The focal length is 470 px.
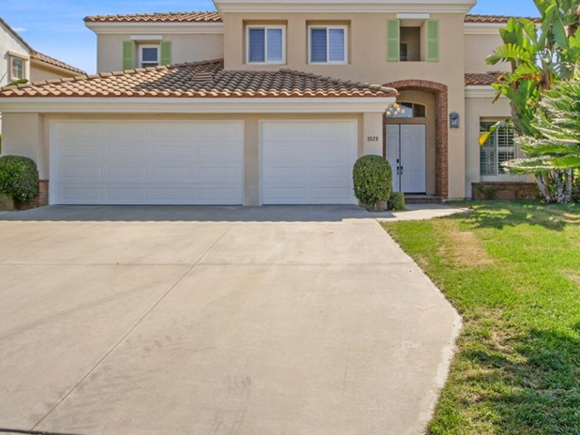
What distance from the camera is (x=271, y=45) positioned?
53.1 feet

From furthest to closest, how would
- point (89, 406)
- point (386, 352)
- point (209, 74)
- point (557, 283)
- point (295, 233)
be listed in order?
point (209, 74) > point (295, 233) > point (557, 283) > point (386, 352) > point (89, 406)

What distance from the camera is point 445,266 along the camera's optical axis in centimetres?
669

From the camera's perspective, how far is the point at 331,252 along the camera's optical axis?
7.84m

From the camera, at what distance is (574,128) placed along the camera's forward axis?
4093mm

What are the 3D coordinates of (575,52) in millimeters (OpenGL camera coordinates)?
(7166, 4117, -11205)

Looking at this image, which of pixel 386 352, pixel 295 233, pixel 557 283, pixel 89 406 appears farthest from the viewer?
pixel 295 233

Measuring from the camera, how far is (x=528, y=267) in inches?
251

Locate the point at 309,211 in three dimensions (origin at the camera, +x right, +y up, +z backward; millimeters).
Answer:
(535, 180, -12428)

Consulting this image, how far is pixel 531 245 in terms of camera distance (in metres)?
7.72

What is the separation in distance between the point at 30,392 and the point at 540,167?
4799 millimetres

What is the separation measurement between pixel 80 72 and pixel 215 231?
858 inches

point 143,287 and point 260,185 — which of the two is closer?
point 143,287

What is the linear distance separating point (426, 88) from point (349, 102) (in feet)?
14.5

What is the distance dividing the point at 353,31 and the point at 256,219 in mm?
8321

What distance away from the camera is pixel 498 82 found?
1432 centimetres

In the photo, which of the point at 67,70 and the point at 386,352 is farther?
the point at 67,70

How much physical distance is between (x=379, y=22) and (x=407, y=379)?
14.4 metres

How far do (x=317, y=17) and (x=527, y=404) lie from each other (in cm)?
1481

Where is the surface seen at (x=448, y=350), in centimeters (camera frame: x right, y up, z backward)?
(139, -115, -418)

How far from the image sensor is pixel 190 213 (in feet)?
40.3

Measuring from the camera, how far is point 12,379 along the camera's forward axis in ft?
13.0

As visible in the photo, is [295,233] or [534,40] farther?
[534,40]
